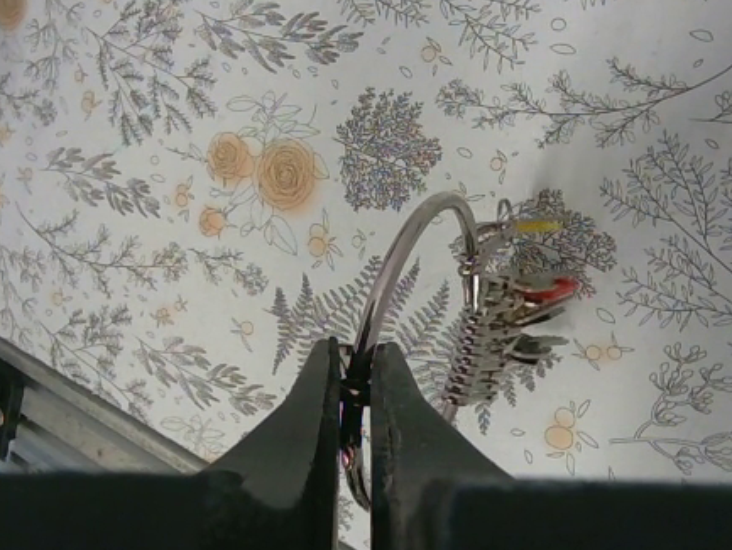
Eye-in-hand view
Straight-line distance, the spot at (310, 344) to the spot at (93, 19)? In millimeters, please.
That's roughly 253 mm.

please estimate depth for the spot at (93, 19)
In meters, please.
0.418 m from the camera.

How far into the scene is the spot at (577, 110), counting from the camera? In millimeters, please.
Depth: 294 mm.

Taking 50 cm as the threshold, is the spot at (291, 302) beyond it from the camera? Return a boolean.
False

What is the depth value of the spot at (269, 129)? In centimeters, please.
I'd say 36.6 cm.

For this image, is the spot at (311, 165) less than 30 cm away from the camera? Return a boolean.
False

